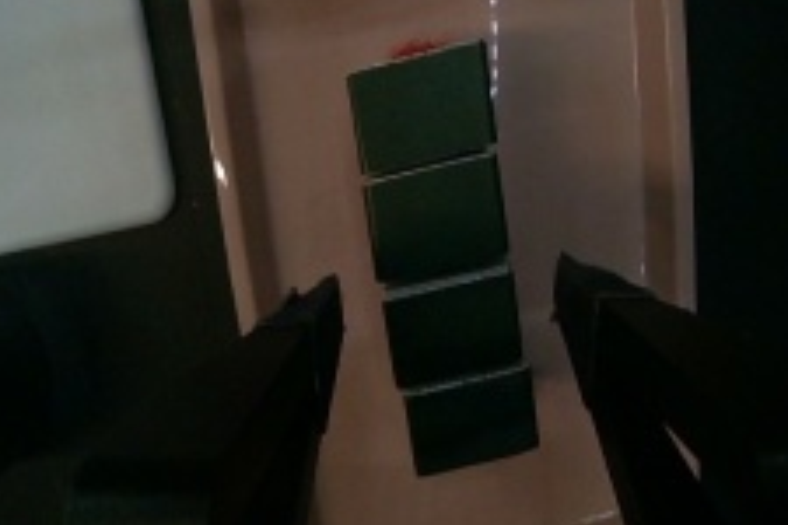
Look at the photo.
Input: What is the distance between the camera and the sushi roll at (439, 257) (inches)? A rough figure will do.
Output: Roughly 6 inches from the viewpoint.
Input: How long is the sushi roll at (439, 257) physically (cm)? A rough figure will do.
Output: Around 3 centimetres long.
